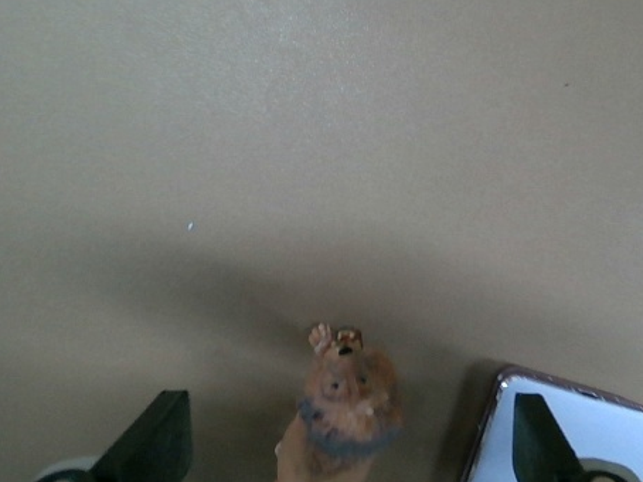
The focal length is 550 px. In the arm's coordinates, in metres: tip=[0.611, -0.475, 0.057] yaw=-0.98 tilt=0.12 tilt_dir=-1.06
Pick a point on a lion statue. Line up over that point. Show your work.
Lion statue: pixel (346, 403)
Where the gripper would land: (353, 403)
Error right in the image ≈ -0.002 m
Error up in the image ≈ 0.000 m
Image right, in the arm's axes = (cos(yaw), sin(yaw)) = (cos(-0.98), sin(-0.98)) = (0.557, -0.830)
Image up, in the arm's axes = (-sin(yaw), cos(yaw)) = (0.830, 0.557)
Move = error right * image right + error up * image up = -0.002 * (0.557, -0.830) + 0.000 * (0.830, 0.557) = (-0.001, 0.002) m
New position = tip + move = (0.611, -0.475) + (-0.001, 0.002) = (0.610, -0.473) m
Distance to move = sqrt((-0.001)^2 + 0.002^2) = 0.002 m
Already lined up (within 0.02 m)? 0.002 < 0.02, so yes
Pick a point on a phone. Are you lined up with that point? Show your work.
Phone: pixel (625, 441)
Where the gripper would land: (353, 403)
Error right in the image ≈ 0.117 m
Error up in the image ≈ -0.051 m
Image right, in the arm's axes = (cos(yaw), sin(yaw)) = (cos(-0.98), sin(-0.98)) = (0.557, -0.830)
Image up, in the arm's axes = (-sin(yaw), cos(yaw)) = (0.830, 0.557)
Move = error right * image right + error up * image up = 0.117 * (0.557, -0.830) + (-0.051) * (0.830, 0.557) = (0.023, -0.126) m
New position = tip + move = (0.611, -0.475) + (0.023, -0.126) = (0.634, -0.601) m
Distance to move = sqrt(0.023^2 + (-0.126)^2) = 0.128 m
Lined up (within 0.02 m)? 0.128 >= 0.02, so no
